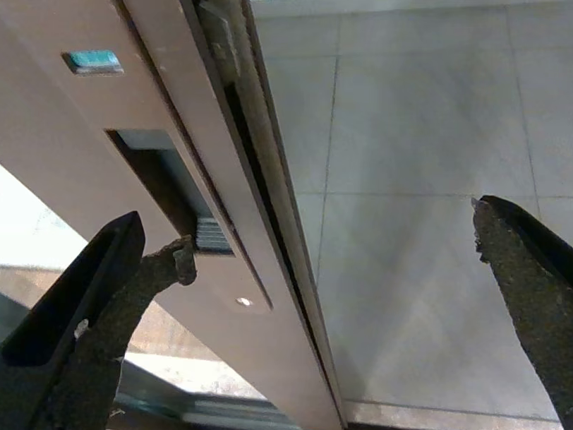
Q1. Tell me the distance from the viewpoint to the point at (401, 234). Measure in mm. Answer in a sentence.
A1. Looking through the camera, the point at (401, 234) is about 1300mm away.

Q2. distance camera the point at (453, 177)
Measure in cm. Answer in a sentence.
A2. From where the picture was taken, the point at (453, 177) is about 135.4cm away.

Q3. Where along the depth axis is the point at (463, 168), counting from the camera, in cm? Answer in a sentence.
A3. The point at (463, 168) has a depth from the camera of 136.3cm.

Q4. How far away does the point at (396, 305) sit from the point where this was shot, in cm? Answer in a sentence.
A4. The point at (396, 305) is at a depth of 121.1cm.

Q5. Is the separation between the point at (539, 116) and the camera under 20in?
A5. no

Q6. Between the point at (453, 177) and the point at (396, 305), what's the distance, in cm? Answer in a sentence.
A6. The point at (453, 177) and the point at (396, 305) sit about 43.0cm from each other.

